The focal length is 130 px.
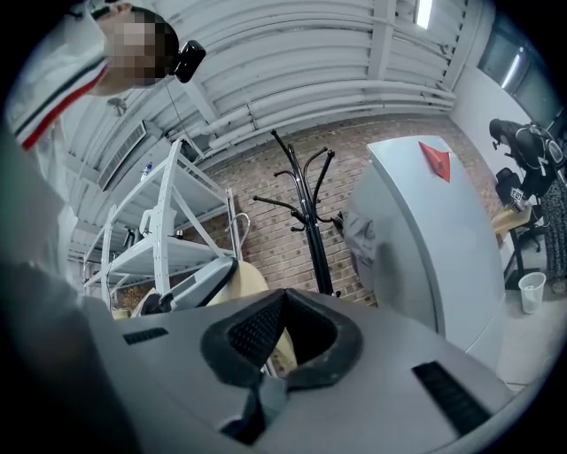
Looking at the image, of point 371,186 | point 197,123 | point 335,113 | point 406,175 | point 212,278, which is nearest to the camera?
point 212,278

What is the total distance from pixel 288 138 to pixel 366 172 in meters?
1.145

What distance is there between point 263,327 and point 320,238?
0.428 meters

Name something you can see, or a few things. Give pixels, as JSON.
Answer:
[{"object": "grey garment", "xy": [263, 402]}, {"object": "rack", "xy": [306, 223]}]

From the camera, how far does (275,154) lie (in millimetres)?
1285

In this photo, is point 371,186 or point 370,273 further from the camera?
point 371,186

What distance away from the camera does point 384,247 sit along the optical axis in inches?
20.65

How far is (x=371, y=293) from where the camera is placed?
0.793 m

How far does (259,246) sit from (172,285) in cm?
107.8

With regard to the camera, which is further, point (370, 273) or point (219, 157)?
point (219, 157)

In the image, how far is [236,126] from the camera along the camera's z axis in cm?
116.1

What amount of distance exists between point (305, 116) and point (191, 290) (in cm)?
156.9

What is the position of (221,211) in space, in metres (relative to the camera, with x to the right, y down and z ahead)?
(-0.575, -0.126, 1.153)

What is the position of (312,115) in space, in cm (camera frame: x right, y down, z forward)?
(27.9, -111.6, 112.5)

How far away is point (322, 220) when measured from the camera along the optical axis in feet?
1.634

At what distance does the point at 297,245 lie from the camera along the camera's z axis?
3.243 ft

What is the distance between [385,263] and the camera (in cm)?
53.5

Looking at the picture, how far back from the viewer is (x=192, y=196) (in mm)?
879
